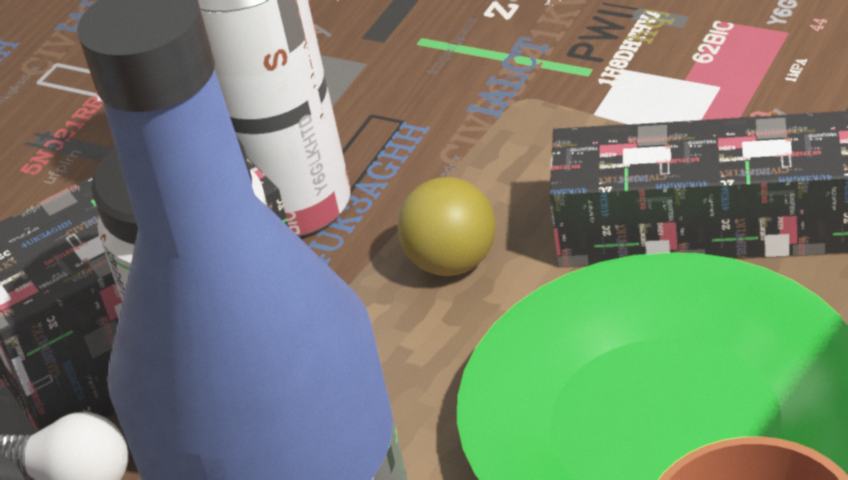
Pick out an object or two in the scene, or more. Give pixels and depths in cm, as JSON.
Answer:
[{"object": "bulb", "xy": [70, 450], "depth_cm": 71.0}]

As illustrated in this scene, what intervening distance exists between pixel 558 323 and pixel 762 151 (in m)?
0.11

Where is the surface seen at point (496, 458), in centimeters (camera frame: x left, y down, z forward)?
(-2.8, 8.4, 69.6)

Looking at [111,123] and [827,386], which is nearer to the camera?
[111,123]

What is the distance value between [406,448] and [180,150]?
0.30m

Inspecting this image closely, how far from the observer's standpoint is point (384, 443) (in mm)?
523

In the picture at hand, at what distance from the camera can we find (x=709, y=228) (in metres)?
0.77

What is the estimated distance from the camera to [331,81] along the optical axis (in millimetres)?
922

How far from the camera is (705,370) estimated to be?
73.0 centimetres

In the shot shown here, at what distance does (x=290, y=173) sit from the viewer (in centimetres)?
80.6

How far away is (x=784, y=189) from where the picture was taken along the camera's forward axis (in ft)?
2.47

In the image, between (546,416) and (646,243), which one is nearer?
(546,416)

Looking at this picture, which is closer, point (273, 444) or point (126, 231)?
point (273, 444)

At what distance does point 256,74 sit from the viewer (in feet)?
2.52

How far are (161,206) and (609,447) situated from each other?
299 mm

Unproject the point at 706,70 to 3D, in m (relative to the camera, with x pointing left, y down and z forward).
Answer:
(-0.137, -0.082, 0.883)

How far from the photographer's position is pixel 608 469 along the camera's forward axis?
69.9 centimetres

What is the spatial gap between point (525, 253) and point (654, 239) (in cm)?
6.0
